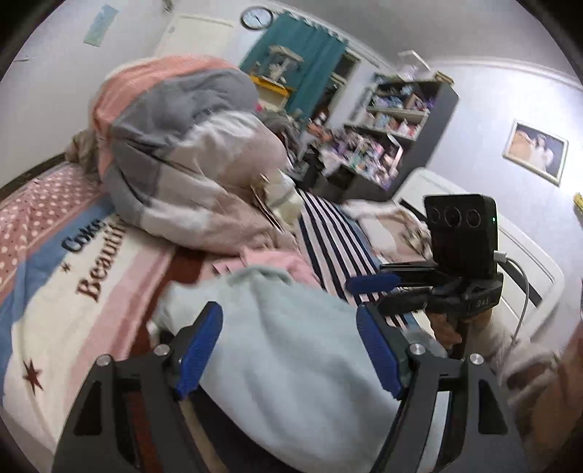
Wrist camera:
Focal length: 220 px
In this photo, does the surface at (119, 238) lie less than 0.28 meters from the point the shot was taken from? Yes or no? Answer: No
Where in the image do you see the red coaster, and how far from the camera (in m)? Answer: Not in view
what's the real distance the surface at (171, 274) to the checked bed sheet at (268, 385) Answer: Not in this picture
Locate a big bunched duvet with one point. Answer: (189, 152)
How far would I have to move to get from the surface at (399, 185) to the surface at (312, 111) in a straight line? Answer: 1.63 meters
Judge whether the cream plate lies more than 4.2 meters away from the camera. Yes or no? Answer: Not in the image
